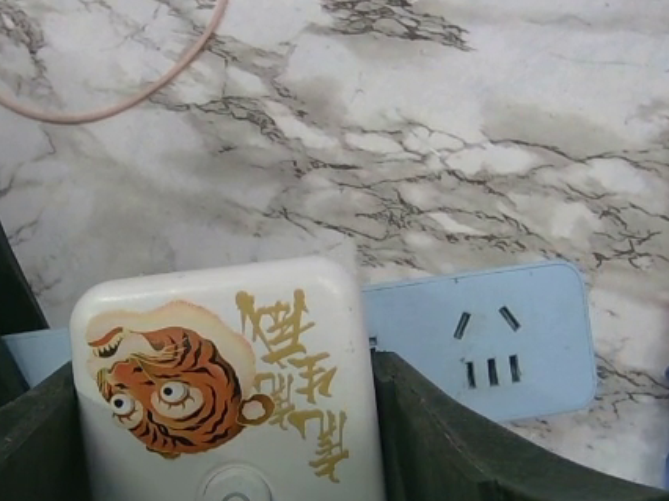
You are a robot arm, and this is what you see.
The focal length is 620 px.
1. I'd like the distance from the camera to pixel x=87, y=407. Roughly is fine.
Roughly 11 cm
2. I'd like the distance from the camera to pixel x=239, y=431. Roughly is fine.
Roughly 11 cm
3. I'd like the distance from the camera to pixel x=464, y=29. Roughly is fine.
Roughly 28 cm
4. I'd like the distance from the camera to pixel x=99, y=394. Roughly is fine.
Roughly 11 cm
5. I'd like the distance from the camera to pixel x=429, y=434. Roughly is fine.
Roughly 10 cm
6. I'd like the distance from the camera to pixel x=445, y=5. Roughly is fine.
Roughly 29 cm
